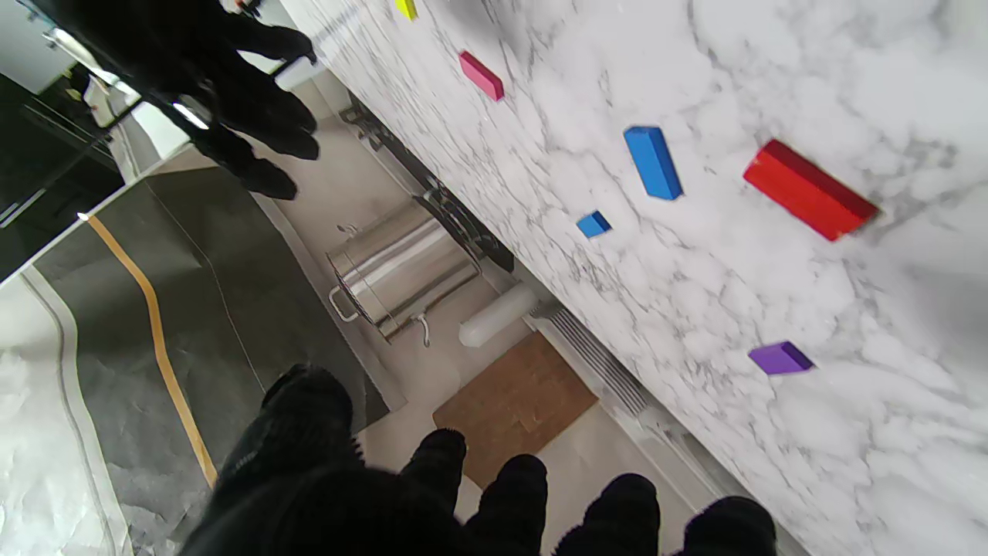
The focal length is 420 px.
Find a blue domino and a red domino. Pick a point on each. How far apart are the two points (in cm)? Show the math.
Blue domino: at (646, 141), depth ≈ 21.1 cm
Red domino: at (783, 174), depth ≈ 15.7 cm
Gap across the image ≈ 4.5 cm
Depth gap = 21.1 − 15.7 = 5.4 cm
Total distance = √(gap across the image² + depth gap²) = √(4.5² + 5.4²) = 7.0 cm
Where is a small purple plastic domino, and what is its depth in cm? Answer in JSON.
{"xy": [780, 357], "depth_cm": 25.3}
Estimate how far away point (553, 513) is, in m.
0.649
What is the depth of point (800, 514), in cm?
45.8
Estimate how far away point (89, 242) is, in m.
0.973
